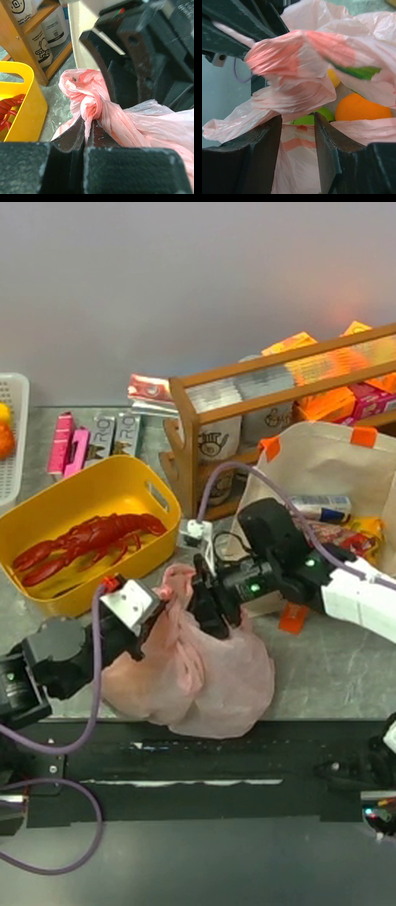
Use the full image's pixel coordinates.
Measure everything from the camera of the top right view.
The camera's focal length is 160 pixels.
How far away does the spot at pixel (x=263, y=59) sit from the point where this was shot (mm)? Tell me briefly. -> The spot at pixel (x=263, y=59) appears at a camera distance of 69 millimetres.
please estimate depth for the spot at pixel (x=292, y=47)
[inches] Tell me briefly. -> Looking through the camera, the spot at pixel (x=292, y=47) is about 2.8 inches away.
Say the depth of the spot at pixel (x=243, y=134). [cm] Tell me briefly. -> The spot at pixel (x=243, y=134) is at a depth of 9.3 centimetres.
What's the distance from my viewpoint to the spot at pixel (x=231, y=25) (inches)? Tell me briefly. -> The camera is separated from the spot at pixel (x=231, y=25) by 3.1 inches.
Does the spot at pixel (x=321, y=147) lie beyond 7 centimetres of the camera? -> Yes
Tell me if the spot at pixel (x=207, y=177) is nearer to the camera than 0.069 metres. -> Yes
